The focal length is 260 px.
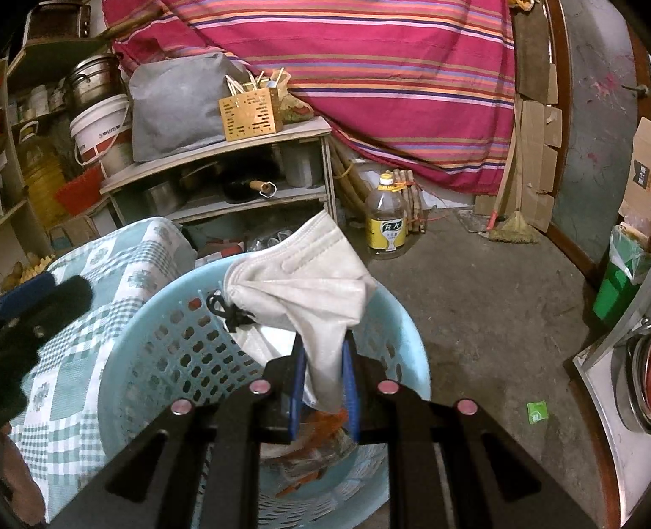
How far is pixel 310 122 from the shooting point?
73.8cm

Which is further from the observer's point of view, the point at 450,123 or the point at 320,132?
the point at 450,123

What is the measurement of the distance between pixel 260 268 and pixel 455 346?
75.3cm

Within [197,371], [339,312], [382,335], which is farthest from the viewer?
[197,371]

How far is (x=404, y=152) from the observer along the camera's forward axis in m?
1.021

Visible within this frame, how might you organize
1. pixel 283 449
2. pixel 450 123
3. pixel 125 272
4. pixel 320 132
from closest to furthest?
pixel 283 449 → pixel 125 272 → pixel 320 132 → pixel 450 123

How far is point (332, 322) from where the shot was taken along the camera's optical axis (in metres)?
0.117

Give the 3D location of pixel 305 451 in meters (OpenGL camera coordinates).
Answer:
(-0.022, -0.209, -0.236)

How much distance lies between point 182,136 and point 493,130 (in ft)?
4.333

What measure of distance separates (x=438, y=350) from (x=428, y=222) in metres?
0.753

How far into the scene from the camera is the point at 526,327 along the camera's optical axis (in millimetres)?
692

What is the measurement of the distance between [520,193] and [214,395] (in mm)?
1490

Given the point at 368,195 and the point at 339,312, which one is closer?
the point at 339,312

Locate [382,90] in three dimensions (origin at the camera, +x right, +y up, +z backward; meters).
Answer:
(0.223, 0.679, -0.833)

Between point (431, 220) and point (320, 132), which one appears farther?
point (431, 220)

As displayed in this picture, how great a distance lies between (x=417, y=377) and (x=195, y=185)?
39.65 inches

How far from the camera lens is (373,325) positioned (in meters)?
0.215

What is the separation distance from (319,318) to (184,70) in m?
0.847

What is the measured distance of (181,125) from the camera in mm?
633

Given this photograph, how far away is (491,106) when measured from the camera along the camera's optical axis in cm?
86.6

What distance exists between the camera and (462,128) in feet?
3.092

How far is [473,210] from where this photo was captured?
4.184 feet

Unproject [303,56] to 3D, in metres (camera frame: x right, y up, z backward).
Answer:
(-0.079, 0.764, -0.730)
